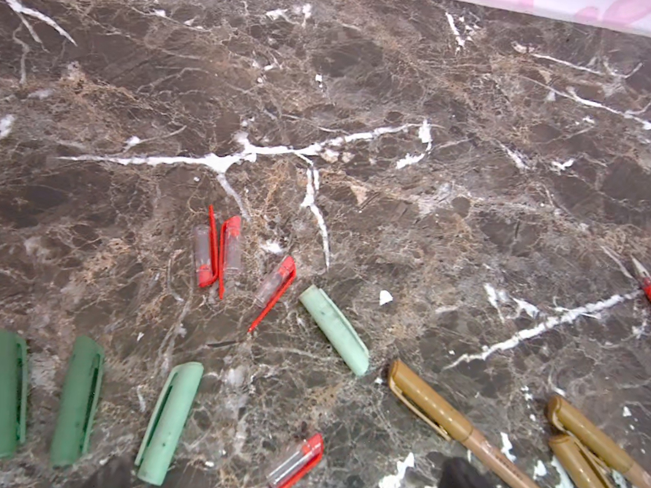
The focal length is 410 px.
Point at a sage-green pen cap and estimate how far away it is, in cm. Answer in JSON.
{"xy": [333, 324], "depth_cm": 25.3}
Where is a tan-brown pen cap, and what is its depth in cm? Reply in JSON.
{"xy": [566, 418], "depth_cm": 26.6}
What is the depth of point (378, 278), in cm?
28.4
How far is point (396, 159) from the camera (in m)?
0.324
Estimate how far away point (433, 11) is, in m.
0.399
